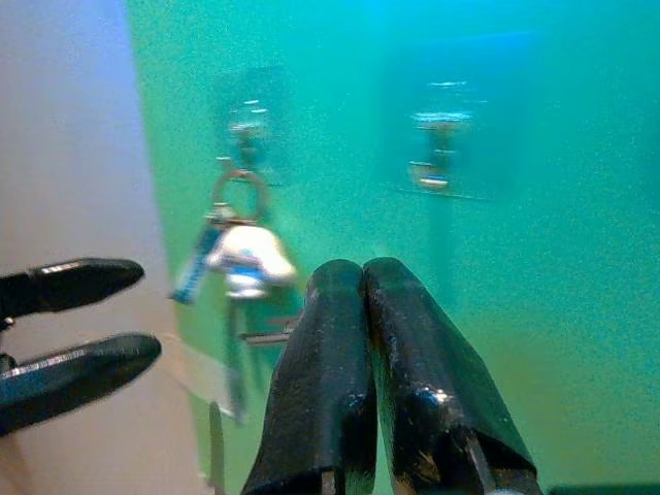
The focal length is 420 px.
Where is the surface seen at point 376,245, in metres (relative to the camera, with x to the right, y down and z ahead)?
(0.018, 0.001, 0.162)

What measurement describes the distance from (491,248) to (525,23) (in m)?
0.065

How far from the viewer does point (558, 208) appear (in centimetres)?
12.1

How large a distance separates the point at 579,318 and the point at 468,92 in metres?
0.076

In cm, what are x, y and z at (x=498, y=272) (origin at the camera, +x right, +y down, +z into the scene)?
(5.5, 1.0, 13.6)

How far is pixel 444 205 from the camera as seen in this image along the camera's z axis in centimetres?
14.0

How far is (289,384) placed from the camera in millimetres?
62

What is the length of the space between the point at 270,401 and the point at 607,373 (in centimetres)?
11.5

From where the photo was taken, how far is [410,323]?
70 millimetres

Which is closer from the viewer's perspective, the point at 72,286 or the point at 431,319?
the point at 431,319

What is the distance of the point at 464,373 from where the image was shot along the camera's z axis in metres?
0.063

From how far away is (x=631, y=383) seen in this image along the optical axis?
125 millimetres

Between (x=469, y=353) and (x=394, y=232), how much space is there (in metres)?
0.089

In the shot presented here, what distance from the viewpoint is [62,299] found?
23.9 centimetres

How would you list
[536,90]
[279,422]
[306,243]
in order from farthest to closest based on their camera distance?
[306,243], [536,90], [279,422]

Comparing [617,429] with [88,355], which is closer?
[617,429]

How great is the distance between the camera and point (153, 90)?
24.7cm

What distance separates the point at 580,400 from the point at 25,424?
0.199m

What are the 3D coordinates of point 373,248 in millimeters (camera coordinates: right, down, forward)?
(17, 2, 164)

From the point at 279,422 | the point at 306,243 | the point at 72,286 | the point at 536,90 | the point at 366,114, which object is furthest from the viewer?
the point at 72,286

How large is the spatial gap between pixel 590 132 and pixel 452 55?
4.5 cm

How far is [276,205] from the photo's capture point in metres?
0.196

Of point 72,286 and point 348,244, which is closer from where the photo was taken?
point 348,244
